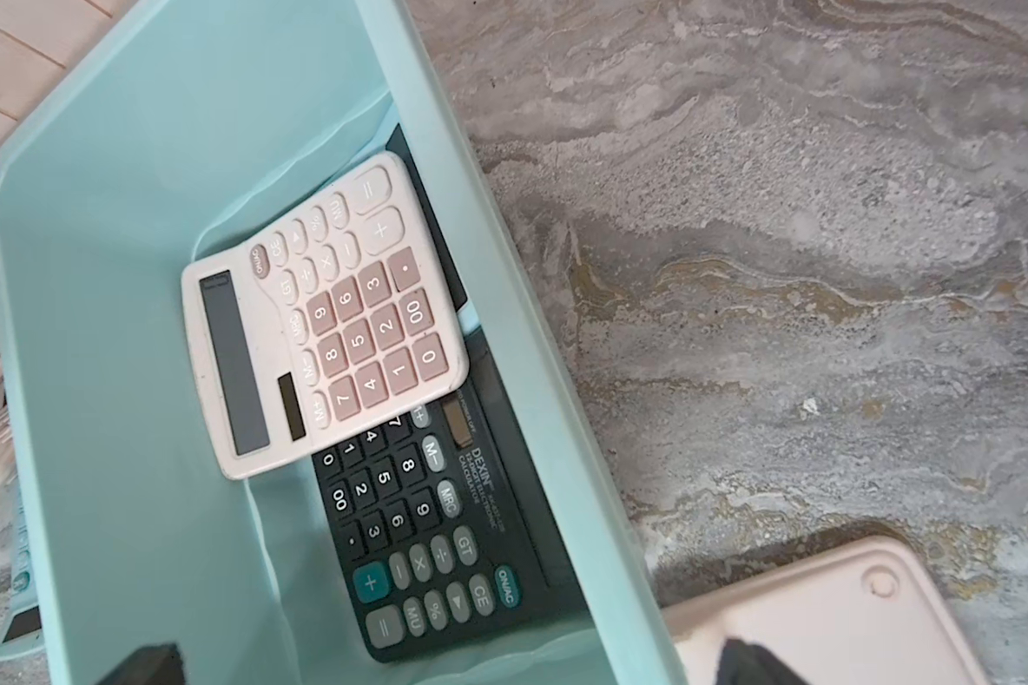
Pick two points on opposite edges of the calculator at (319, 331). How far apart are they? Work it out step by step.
Actual size ~ 11.6 cm
Opposite edges: (273, 222), (361, 430)
Size in the image = sqrt((361 - 273)**2 + (430 - 222)**2) = 226 px
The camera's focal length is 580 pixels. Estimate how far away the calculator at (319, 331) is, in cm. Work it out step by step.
Distance = focal length * actual size / size in the image = 580 * 11.6 / 226 = 29.8 cm
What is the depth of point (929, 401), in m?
0.228
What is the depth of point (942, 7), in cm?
23.5
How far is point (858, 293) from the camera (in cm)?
24.0
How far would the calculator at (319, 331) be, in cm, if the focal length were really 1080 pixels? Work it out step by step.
Distance = focal length * actual size / size in the image = 1080 * 11.6 / 226 = 55.4 cm
